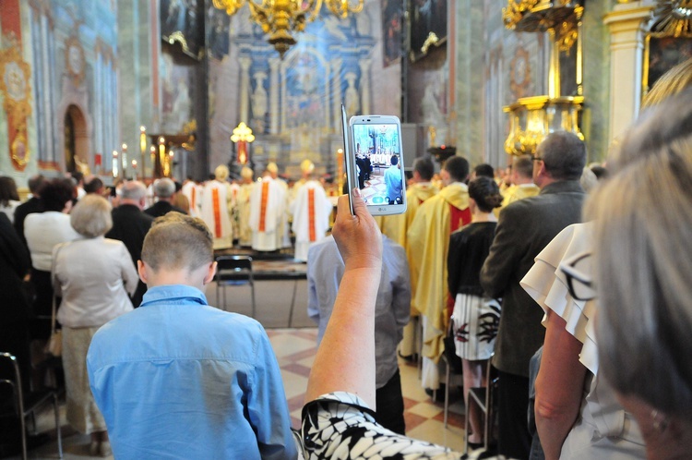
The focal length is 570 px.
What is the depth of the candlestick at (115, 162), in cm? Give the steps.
Edges: (115, 150), (115, 178)
Physical span ≈ 35.7 cm
Span in the image = 178 - 150 = 28 px
Depth = focal length × physical span / span in the image = 570 × 35.7 / 28 = 726.8 cm
